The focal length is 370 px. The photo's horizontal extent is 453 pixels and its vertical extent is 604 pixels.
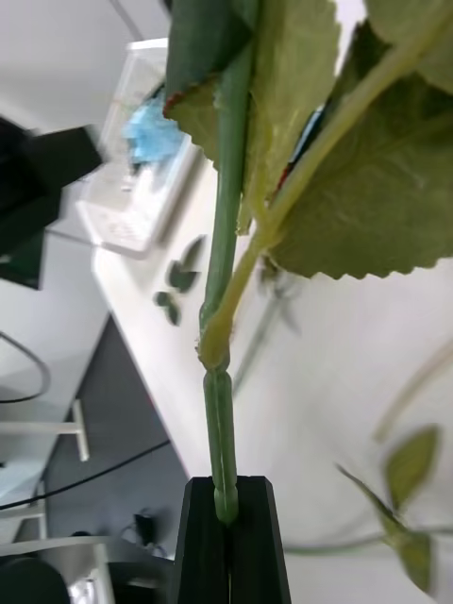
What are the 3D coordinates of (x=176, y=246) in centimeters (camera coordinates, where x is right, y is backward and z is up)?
(-8.3, -68.6, 10.4)

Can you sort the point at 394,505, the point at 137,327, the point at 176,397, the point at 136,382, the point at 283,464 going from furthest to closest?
1. the point at 136,382
2. the point at 137,327
3. the point at 176,397
4. the point at 283,464
5. the point at 394,505

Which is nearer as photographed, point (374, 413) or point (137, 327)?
point (374, 413)

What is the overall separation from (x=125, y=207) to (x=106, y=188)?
0.061m

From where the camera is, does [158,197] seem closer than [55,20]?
Yes

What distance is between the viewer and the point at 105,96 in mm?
2111

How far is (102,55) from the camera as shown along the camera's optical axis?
2008mm

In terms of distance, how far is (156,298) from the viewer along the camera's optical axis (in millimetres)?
694

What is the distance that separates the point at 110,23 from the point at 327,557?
96.96 inches

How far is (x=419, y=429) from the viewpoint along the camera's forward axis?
29.4 centimetres

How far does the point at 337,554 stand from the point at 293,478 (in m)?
0.075

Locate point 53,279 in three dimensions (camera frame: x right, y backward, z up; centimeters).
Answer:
(-118.2, -259.4, 16.5)

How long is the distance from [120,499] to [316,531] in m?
2.290

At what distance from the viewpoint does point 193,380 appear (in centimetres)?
56.1

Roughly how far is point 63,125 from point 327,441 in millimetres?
2300

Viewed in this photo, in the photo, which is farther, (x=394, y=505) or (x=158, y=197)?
(x=158, y=197)

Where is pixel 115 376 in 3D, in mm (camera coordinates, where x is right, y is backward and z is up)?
(-776, -2712, -533)

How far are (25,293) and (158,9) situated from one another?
191.4 centimetres

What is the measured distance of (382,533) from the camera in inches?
11.86

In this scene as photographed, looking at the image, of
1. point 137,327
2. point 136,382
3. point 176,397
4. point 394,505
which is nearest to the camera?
point 394,505

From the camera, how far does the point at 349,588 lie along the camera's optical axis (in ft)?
1.029

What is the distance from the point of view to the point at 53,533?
3.102m

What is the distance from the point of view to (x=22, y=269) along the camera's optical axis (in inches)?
54.13
